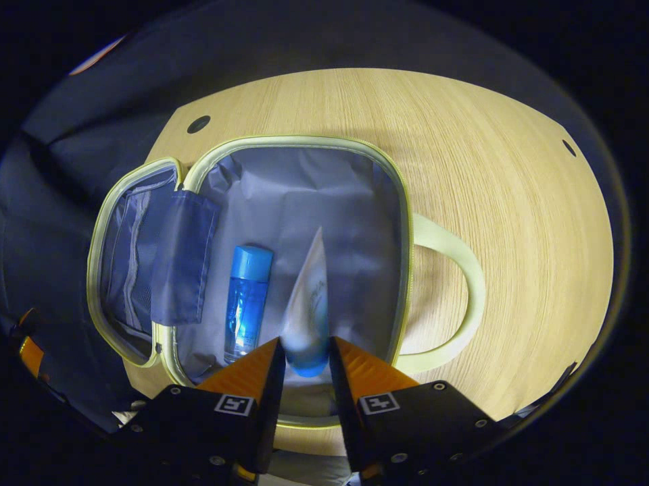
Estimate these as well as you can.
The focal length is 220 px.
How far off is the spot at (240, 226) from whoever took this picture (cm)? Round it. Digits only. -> 22
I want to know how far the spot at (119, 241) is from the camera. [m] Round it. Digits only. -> 0.22
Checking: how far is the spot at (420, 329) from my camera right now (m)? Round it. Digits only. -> 0.19
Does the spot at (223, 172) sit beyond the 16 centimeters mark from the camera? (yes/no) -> yes
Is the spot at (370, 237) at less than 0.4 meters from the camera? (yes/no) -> yes
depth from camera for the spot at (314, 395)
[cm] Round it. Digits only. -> 16
